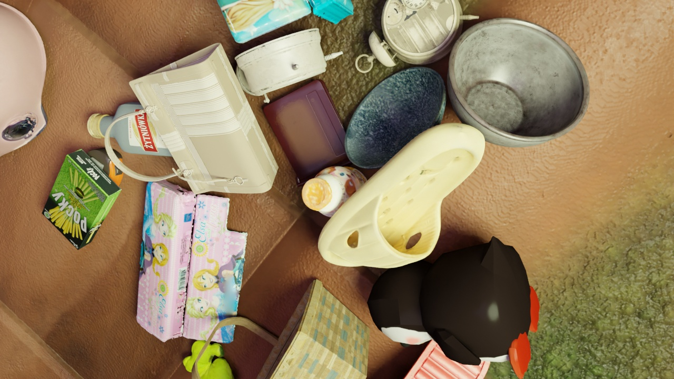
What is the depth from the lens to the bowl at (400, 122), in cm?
55.9
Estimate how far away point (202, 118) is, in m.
0.575
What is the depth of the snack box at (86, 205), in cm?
71.1
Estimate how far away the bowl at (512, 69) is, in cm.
51.2
